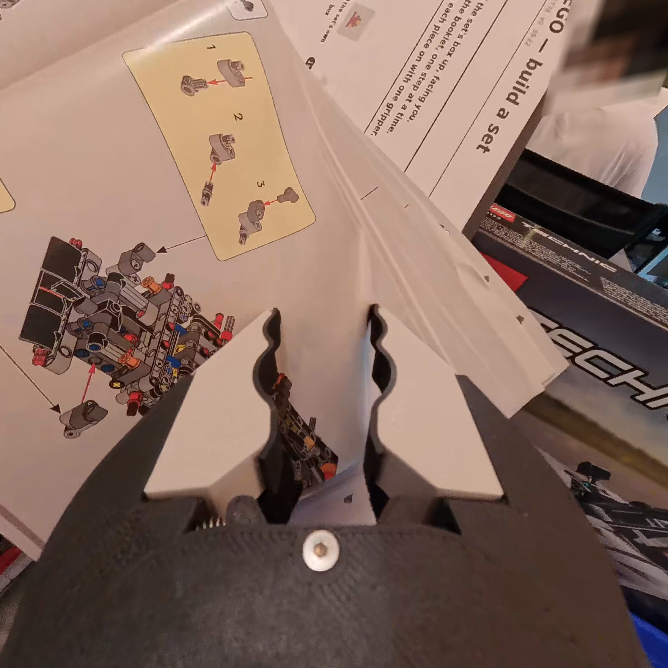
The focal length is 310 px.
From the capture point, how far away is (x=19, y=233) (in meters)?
0.113

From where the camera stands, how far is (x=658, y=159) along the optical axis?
4.890 m

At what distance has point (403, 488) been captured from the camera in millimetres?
68

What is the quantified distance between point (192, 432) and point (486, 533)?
0.065 metres

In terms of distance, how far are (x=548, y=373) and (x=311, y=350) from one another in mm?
123

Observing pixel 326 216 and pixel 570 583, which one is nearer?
pixel 570 583

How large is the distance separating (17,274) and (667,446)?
30.5 cm

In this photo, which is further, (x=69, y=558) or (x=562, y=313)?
(x=562, y=313)

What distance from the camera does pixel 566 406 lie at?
0.175 m

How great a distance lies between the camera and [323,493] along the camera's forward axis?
5.99 inches

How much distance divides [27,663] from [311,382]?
11.4 cm

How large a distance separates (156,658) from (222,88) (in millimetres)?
184

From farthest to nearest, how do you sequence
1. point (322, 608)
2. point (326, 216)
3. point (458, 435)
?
point (326, 216)
point (458, 435)
point (322, 608)

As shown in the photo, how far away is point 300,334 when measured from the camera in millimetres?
145

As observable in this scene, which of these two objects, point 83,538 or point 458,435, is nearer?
point 83,538

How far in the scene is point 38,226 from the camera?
4.51 inches

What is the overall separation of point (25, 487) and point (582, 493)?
28.7cm

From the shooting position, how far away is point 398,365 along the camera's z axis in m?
0.097

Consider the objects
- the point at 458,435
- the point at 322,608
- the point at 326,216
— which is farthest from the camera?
the point at 326,216

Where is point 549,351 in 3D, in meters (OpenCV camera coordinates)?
(0.112, 0.009, 0.162)

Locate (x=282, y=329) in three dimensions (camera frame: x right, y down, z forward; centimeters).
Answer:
(-2.4, -0.2, 14.2)

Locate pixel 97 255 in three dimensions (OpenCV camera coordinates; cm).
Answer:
(-9.6, -3.2, 12.1)

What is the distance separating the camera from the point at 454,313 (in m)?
0.155
